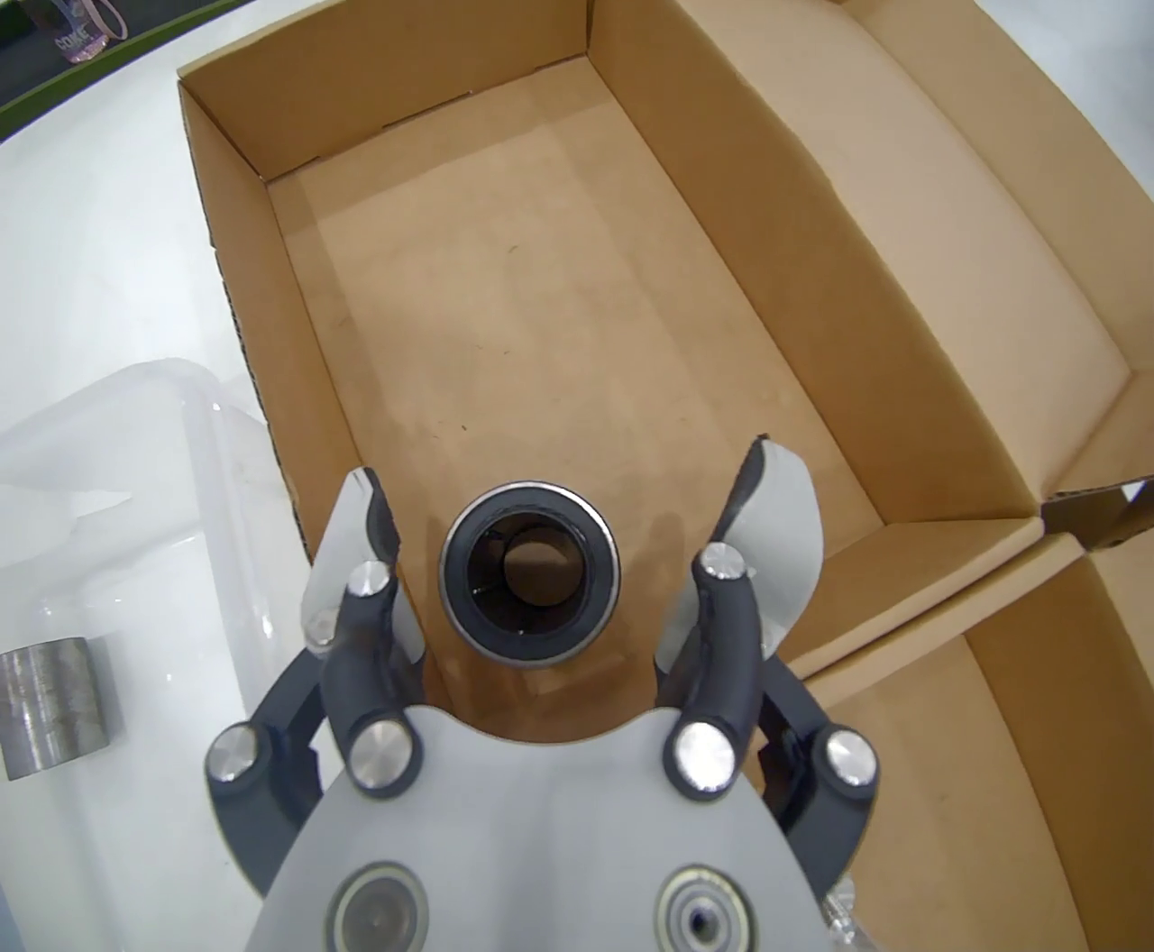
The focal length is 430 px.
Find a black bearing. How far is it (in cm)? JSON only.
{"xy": [530, 570], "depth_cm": 18.4}
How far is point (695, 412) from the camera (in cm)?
19.7
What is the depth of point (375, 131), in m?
0.234
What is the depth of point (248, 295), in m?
0.162
